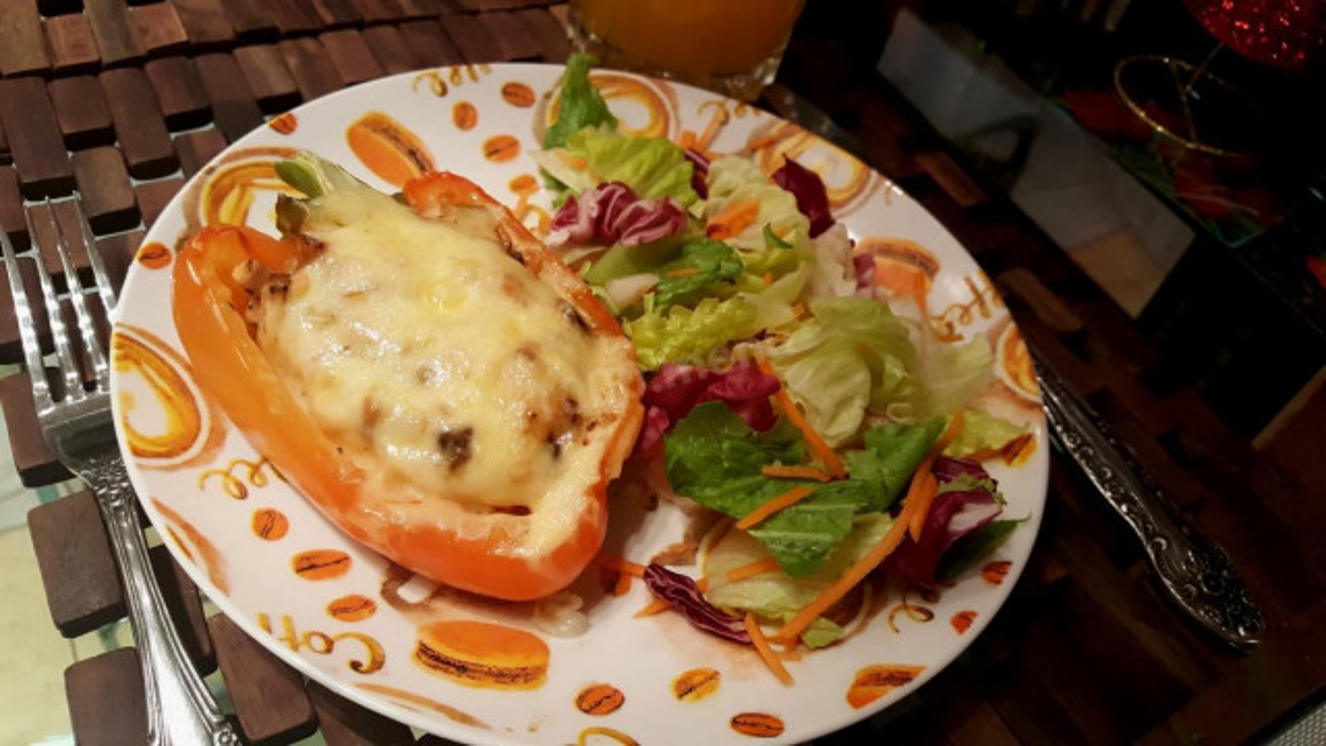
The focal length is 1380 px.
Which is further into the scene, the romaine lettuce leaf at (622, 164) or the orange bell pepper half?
romaine lettuce leaf

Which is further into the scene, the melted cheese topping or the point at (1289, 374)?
point at (1289, 374)

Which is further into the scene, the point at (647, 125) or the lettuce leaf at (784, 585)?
point at (647, 125)

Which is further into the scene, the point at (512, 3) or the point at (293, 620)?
point at (512, 3)

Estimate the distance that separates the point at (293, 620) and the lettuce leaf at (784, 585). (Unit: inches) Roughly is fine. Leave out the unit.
5

